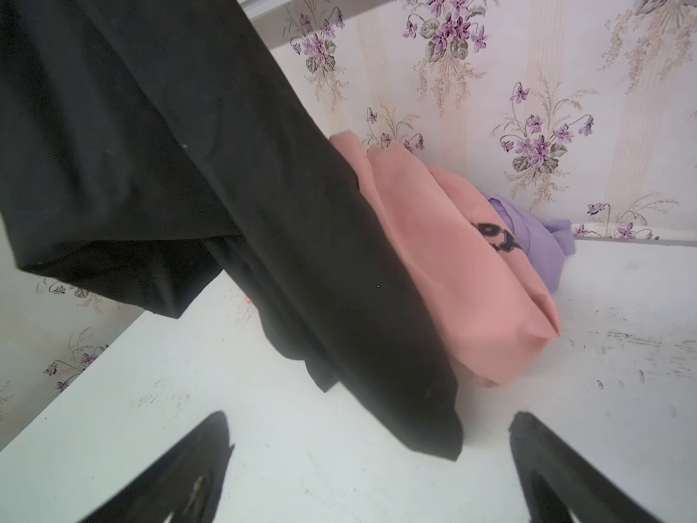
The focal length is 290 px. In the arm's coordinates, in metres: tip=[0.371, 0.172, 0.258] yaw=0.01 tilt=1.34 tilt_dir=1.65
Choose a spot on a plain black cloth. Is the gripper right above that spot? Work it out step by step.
Plain black cloth: at (107, 151)
Going straight down, the gripper lands: below the picture
Error right in the picture ≈ -0.116 m
Error up in the picture ≈ 0.112 m
Picture right, in the arm's axes = (cos(yaw), sin(yaw)) = (cos(0.01), sin(0.01)) = (1.000, 0.010)
Picture up, in the arm's axes = (-sin(yaw), cos(yaw)) = (-0.010, 1.000)
Move = error right × picture right + error up × picture up = -0.116 × (1.000, 0.010) + 0.112 × (-0.010, 1.000) = (-0.117, 0.111) m
Goal = tip + move = (0.371, 0.172) + (-0.117, 0.111) = (0.254, 0.283) m
Distance to move = √((-0.117)² + 0.111²) = 0.161 m
Lined up (within 0.02 m)? 0.161 ≥ 0.02, so no
